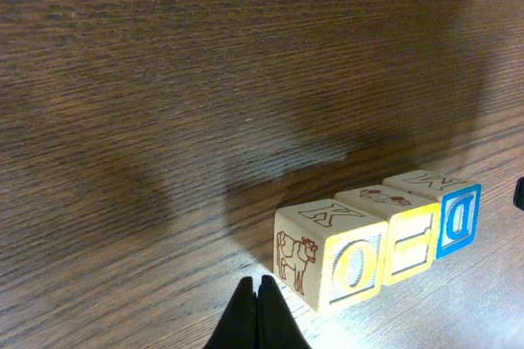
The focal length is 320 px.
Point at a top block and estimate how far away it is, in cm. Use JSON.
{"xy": [454, 191], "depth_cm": 13.3}
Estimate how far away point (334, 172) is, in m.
0.14
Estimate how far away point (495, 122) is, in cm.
19.6
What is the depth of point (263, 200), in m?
0.12
